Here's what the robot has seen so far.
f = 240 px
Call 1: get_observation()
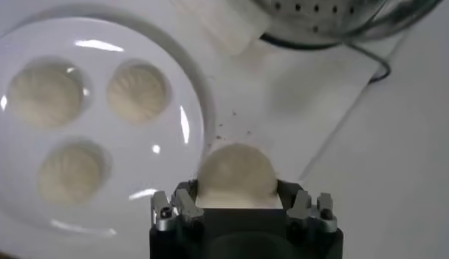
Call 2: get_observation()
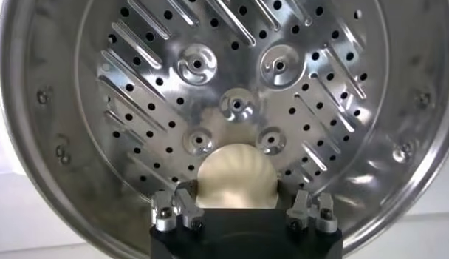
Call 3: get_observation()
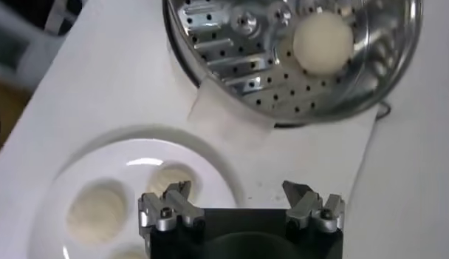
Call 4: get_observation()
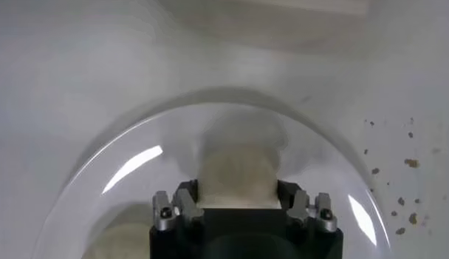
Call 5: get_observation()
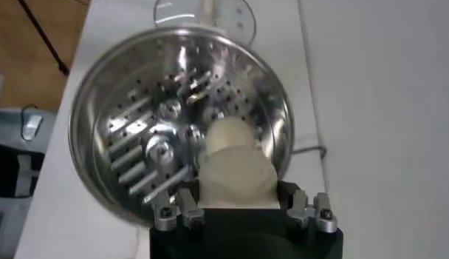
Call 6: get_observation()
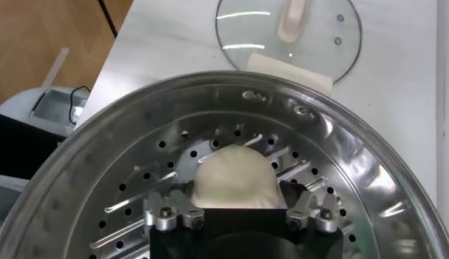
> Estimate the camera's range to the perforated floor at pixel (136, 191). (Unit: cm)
23.2 cm
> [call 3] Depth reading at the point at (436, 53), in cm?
45.9 cm
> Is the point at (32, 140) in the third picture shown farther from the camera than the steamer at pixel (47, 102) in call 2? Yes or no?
Yes
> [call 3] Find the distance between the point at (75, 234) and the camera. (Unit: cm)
37.2 cm
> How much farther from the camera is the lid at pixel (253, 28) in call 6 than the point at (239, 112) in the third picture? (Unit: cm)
21.6 cm
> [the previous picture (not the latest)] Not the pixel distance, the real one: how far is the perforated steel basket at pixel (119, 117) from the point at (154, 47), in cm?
12.5 cm
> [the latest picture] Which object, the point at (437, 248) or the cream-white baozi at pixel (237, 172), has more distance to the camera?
The cream-white baozi at pixel (237, 172)
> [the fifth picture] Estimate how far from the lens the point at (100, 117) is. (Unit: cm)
36.8 cm
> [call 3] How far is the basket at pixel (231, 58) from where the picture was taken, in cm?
29.8 cm
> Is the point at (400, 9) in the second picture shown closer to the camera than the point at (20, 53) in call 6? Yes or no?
Yes
